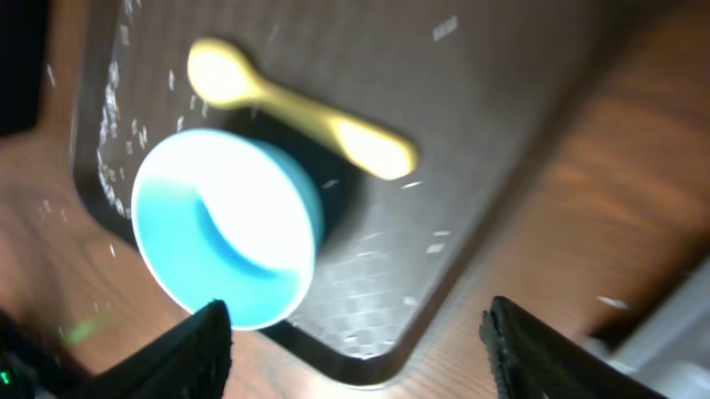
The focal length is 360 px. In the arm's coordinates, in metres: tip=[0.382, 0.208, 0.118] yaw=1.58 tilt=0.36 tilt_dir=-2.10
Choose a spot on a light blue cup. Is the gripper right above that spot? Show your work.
Light blue cup: pixel (227, 208)
Spot straight below the gripper: (418, 207)
Gap right in the image ≈ -0.131 m
Gap up in the image ≈ -0.012 m
Image right, in the arm's axes = (cos(yaw), sin(yaw)) = (cos(1.58), sin(1.58)) = (-0.009, 1.000)
Image up, in the arm's axes = (-sin(yaw), cos(yaw)) = (-1.000, -0.009)
Move = gap right × image right + gap up × image up = -0.131 × (-0.009, 1.000) + (-0.012) × (-1.000, -0.009) = (0.013, -0.131) m
Target = tip + move = (0.382, 0.208) + (0.013, -0.131) = (0.395, 0.077) m
Length of the move = √(0.013² + (-0.131)²) = 0.132 m
Lined up (within 0.02 m)? 0.132 ≥ 0.02, so no
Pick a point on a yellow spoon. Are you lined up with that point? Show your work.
Yellow spoon: pixel (230, 84)
Spot straight below the gripper: (418, 207)
Gap right in the image ≈ -0.122 m
Gap up in the image ≈ 0.071 m
Image right, in the arm's axes = (cos(yaw), sin(yaw)) = (cos(1.58), sin(1.58)) = (-0.009, 1.000)
Image up, in the arm's axes = (-sin(yaw), cos(yaw)) = (-1.000, -0.009)
Move = gap right × image right + gap up × image up = -0.122 × (-0.009, 1.000) + 0.071 × (-1.000, -0.009) = (-0.070, -0.123) m
Target = tip + move = (0.382, 0.208) + (-0.070, -0.123) = (0.312, 0.085) m
Length of the move = √((-0.070)² + (-0.123)²) = 0.142 m
Lined up (within 0.02 m)? 0.142 ≥ 0.02, so no
